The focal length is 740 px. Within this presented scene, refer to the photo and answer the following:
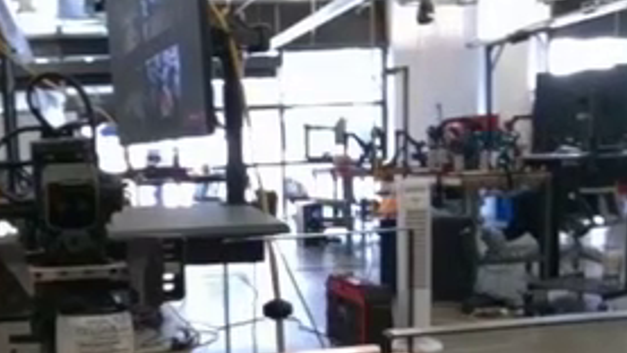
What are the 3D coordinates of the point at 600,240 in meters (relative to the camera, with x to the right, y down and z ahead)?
(1.969, 0.476, 5.574)

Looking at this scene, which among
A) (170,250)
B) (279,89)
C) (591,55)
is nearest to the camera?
(170,250)

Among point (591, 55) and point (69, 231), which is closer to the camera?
point (69, 231)

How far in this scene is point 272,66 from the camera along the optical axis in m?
5.319

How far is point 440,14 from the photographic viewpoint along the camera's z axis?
5590 mm

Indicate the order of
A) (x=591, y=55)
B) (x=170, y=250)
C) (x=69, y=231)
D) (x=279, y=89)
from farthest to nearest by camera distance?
(x=591, y=55)
(x=279, y=89)
(x=170, y=250)
(x=69, y=231)

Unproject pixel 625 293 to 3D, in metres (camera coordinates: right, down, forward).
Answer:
(1.876, 0.734, 4.861)

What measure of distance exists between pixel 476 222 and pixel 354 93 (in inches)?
48.57

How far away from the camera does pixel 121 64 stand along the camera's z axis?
1.532 m

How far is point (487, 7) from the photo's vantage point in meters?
5.639

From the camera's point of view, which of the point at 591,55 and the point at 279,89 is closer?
the point at 279,89

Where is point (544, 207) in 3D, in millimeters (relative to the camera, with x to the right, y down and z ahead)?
(1499, 225, 5266)

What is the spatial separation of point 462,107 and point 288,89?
4.160ft

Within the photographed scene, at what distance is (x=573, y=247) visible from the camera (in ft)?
17.506

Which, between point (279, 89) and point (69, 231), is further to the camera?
point (279, 89)

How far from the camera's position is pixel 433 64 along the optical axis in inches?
220.05

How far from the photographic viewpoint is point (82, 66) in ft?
16.218

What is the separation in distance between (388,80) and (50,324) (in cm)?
490.0

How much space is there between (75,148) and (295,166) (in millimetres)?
4648

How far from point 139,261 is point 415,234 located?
357.6cm

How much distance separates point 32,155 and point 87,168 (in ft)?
0.184

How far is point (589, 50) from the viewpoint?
5775 millimetres

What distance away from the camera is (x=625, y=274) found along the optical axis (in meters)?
5.121
